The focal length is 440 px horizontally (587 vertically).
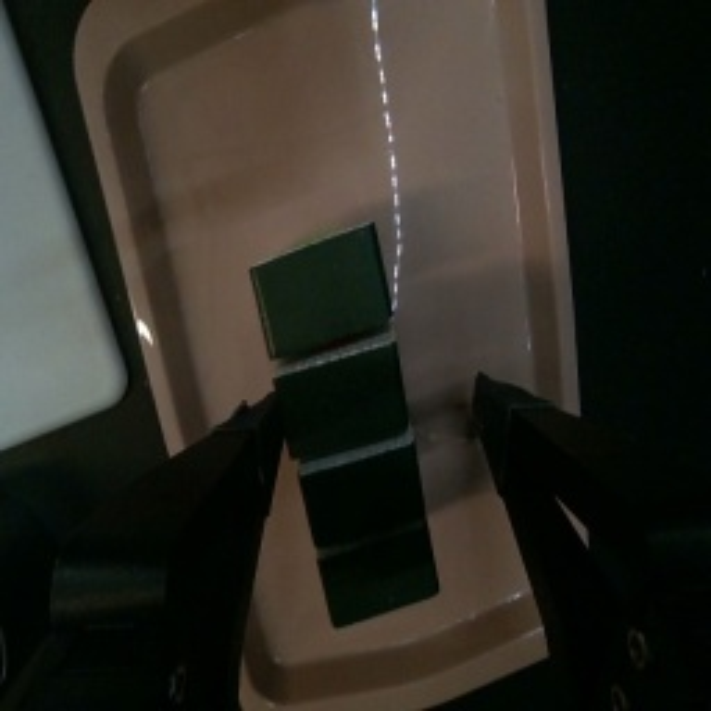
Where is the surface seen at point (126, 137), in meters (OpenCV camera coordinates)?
(-0.080, -0.056, 0.148)

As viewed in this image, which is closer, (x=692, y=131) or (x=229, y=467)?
(x=229, y=467)

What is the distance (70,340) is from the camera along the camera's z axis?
16.3 centimetres

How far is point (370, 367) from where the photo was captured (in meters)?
0.129

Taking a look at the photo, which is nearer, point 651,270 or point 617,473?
point 617,473

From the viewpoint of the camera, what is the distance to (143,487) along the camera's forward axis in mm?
89

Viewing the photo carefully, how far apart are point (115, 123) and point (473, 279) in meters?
0.134

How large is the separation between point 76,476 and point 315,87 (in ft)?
0.482

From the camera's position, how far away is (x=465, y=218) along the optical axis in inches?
6.41

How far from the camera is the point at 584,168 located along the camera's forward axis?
16.4 centimetres

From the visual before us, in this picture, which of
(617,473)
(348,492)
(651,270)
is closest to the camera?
(617,473)

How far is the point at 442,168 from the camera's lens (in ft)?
0.522

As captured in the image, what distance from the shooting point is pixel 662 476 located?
8.1 centimetres

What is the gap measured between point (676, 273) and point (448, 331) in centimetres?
9.5

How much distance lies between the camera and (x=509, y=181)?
6.33 inches

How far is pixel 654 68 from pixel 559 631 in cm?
15.5

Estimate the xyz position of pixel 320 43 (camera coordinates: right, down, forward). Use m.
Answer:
(-0.013, -0.081, 0.149)

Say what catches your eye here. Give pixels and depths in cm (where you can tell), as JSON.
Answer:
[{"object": "pink tray", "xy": [237, 168], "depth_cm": 15.5}, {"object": "dark green sushi roll", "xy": [340, 417]}]
